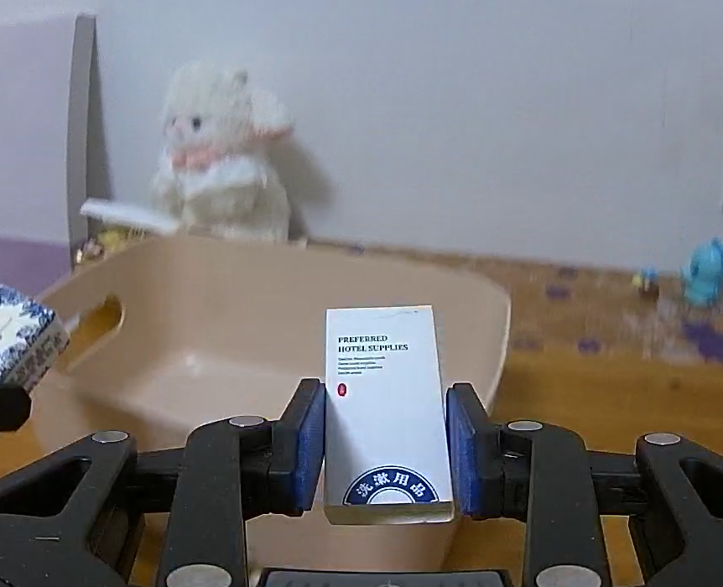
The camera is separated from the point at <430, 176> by 28.3 in.
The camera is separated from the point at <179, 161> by 25.8 in.
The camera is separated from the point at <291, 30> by 26.5 in.
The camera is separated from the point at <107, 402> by 11.7 in.
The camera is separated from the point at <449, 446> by 5.1 in.
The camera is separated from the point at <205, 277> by 19.8 in.
